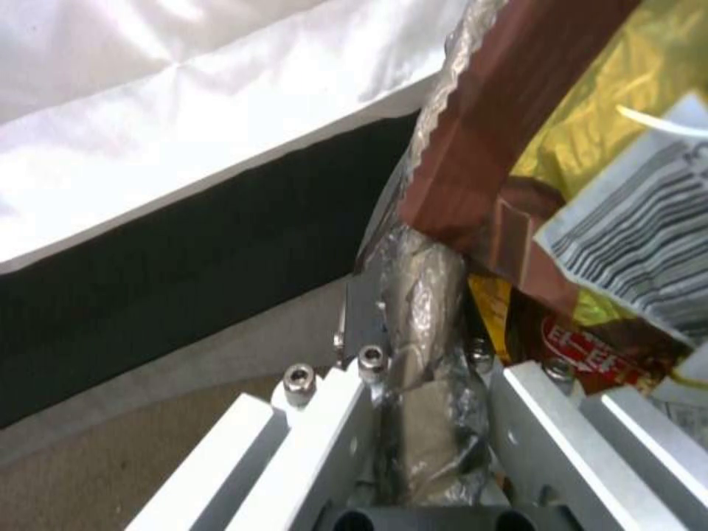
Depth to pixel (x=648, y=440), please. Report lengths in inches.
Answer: 2.7 inches
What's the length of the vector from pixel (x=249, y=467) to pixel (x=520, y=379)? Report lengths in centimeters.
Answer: 6.3 centimeters
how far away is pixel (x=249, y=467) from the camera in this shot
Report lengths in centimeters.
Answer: 7.3 centimeters
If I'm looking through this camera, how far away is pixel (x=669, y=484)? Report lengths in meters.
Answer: 0.064 meters
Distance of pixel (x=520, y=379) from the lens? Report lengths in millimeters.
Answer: 84 millimeters
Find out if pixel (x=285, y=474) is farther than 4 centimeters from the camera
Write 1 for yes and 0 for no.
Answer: 1
